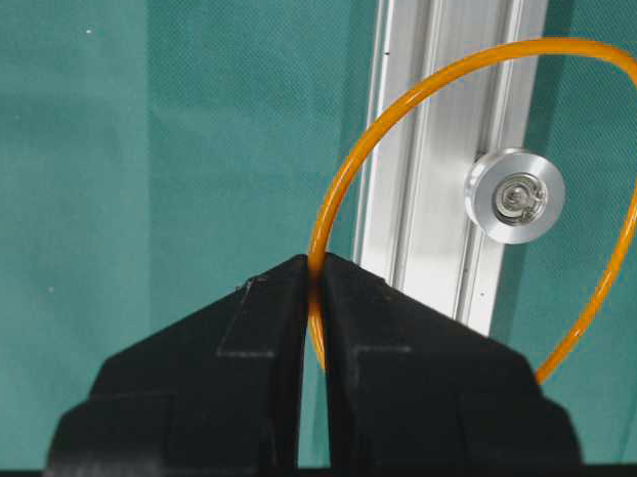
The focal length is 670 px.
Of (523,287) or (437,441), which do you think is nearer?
(437,441)

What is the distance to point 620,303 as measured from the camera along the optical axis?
1.063 ft

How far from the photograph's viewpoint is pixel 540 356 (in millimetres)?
330

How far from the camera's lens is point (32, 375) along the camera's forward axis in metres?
0.31

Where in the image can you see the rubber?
[398, 105]

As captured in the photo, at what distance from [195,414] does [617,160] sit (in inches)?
10.87

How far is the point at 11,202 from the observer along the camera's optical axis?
0.28 metres

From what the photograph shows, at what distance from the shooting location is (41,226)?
28.7 cm

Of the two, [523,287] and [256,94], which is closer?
[256,94]

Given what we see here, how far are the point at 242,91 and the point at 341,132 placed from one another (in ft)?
0.15

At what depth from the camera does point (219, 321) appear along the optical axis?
9.8cm

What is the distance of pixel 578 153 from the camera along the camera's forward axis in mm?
296

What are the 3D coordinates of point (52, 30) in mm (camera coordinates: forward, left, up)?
(262, 105, 82)

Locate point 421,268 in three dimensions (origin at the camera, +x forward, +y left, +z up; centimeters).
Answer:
(27.8, -4.3, -1.3)

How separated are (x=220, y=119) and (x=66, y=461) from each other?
0.23 metres

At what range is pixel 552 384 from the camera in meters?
0.34

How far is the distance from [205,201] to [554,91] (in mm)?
157
